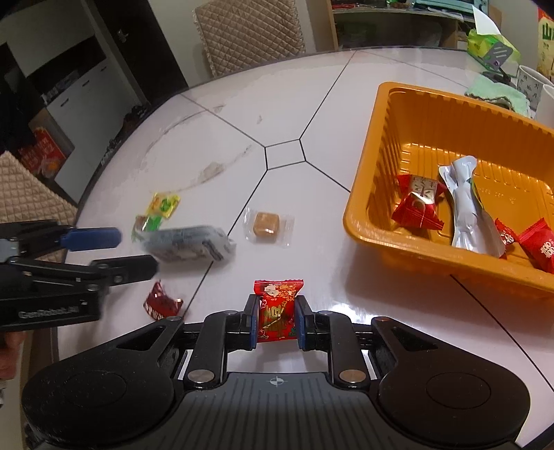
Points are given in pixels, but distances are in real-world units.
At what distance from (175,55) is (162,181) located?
1213 mm

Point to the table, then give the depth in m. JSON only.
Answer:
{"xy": [369, 291], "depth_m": 0.187}

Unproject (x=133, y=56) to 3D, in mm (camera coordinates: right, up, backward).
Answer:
(-1603, 2046, -2026)

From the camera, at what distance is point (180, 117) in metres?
0.435

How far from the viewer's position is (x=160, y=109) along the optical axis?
499 millimetres

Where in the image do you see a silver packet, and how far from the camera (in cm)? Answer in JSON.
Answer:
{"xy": [463, 200], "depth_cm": 17.6}

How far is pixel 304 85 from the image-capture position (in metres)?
0.390

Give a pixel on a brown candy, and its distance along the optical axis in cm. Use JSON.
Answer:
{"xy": [265, 222], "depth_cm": 22.7}

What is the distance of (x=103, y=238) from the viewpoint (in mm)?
171

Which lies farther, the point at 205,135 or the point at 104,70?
the point at 104,70

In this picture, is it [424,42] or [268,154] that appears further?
[424,42]

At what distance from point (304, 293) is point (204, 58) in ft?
4.584

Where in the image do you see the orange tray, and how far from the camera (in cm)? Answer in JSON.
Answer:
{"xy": [366, 207], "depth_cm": 14.8}

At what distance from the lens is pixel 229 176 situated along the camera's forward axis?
0.295 m

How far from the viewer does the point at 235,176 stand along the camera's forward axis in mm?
293

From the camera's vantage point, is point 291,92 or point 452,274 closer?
point 452,274

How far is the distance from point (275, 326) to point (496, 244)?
0.568ft

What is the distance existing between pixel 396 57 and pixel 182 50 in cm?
114.1

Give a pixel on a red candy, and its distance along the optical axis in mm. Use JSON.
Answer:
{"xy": [277, 311], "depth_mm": 137}

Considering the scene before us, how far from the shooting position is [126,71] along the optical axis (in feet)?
6.950

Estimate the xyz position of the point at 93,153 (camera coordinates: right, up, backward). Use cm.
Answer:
(-165.1, 77.1, -181.1)

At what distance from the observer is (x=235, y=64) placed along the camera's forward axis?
0.943 m
